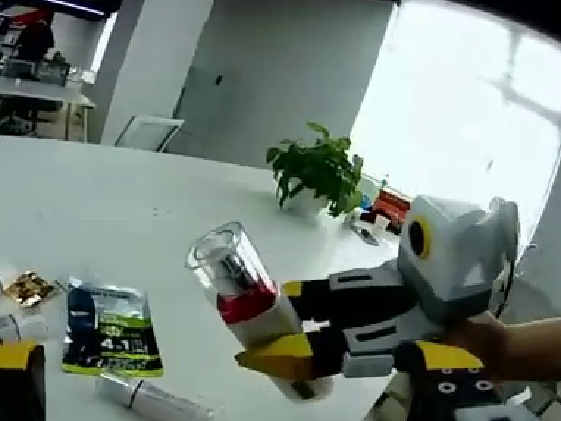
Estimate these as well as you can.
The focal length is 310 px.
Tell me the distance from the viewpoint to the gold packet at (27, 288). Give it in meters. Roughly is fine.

0.30

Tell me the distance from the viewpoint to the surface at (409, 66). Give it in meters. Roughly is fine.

2.35

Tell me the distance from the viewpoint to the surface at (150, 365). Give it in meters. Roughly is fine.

0.30

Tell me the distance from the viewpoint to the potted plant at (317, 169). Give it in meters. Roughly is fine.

1.08

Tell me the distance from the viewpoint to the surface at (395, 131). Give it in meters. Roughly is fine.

2.46

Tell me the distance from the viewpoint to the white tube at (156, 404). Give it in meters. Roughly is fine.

0.24

